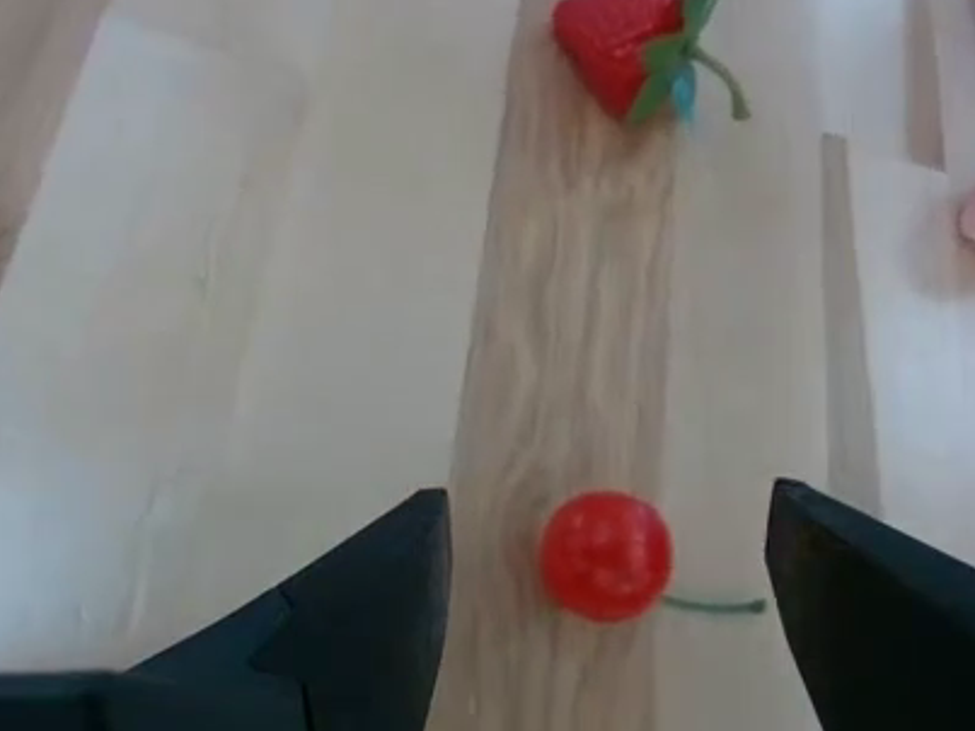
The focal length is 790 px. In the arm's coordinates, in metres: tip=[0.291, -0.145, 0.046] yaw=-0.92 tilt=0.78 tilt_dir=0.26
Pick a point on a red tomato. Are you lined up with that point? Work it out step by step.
Red tomato: at (608, 533)
Going straight down, the gripper lands at: (492, 567)
Gap right in the image ≈ 0.017 m
Gap up in the image ≈ 0.004 m
Image right, in the arm's axes = (cos(yaw), sin(yaw)) = (cos(-0.92), sin(-0.92)) = (0.606, -0.796)
Image up, in the arm's axes = (-sin(yaw), cos(yaw)) = (0.796, 0.606)
Move = gap right · image right + gap up · image up = 0.017 · (0.606, -0.796) + 0.004 · (0.796, 0.606) = (0.013, -0.011) m
Goal = tip + move = (0.291, -0.145) + (0.013, -0.011) = (0.304, -0.156) m
Distance to move = √(0.013² + (-0.011)²) = 0.017 m
Lined up (within 0.02 m)? 0.017 < 0.02, so yes
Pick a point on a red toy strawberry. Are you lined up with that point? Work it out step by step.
Red toy strawberry: at (630, 25)
Going straight down, the gripper lands at: (492, 567)
Gap right in the image ≈ 0.021 m
Gap up in the image ≈ 0.117 m
Image right, in the arm's axes = (cos(yaw), sin(yaw)) = (cos(-0.92), sin(-0.92)) = (0.606, -0.796)
Image up, in the arm's axes = (-sin(yaw), cos(yaw)) = (0.796, 0.606)
Move = gap right · image right + gap up · image up = 0.021 · (0.606, -0.796) + 0.117 · (0.796, 0.606) = (0.106, 0.054) m
Goal = tip + move = (0.291, -0.145) + (0.106, 0.054) = (0.397, -0.091) m
Distance to move = √(0.106² + 0.054²) = 0.119 m
Lined up (within 0.02 m)? 0.119 ≥ 0.02, so no
